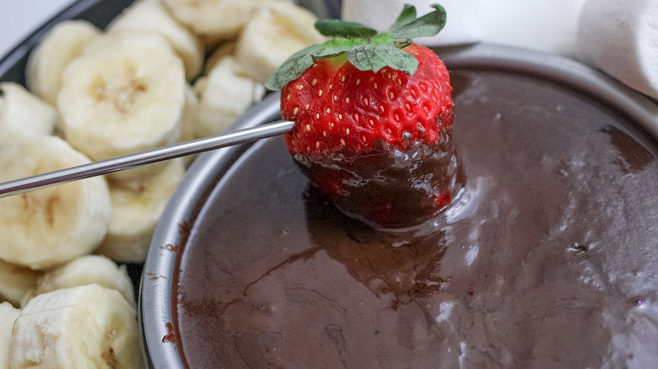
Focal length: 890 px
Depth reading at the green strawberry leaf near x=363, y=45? The distance from the camera to the green strawberry leaf near x=363, y=45 is 16.4cm.
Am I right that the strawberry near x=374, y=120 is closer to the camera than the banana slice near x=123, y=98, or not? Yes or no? yes
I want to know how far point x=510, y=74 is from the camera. The estimated depth of point x=510, y=74 from the camera is 20.8cm.
